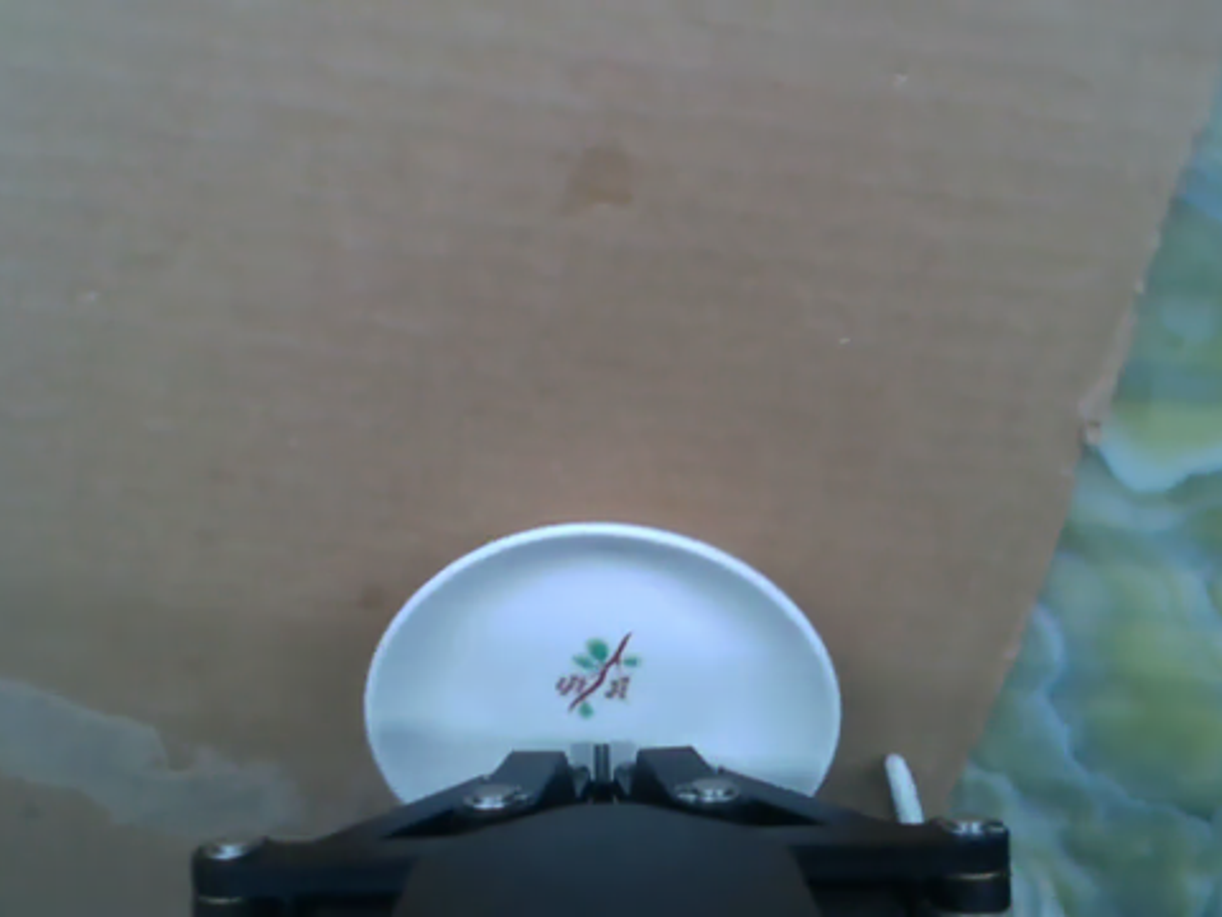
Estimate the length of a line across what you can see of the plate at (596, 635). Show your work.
Physical span ≈ 9.4 cm
Edges: (374, 665), (827, 653)
Span in the image = √((827 - 374)² + (665 - 653)²) = 453 px
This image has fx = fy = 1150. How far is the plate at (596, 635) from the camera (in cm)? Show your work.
Depth = focal length × physical span / span in the image = 1150 × 9.4 / 453 = 23.9 cm
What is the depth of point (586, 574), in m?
0.240
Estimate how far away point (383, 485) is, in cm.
24.3
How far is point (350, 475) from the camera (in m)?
0.242
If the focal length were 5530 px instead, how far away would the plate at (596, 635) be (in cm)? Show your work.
Depth = focal length × physical span / span in the image = 5530 × 9.4 / 453 = 114.8 cm
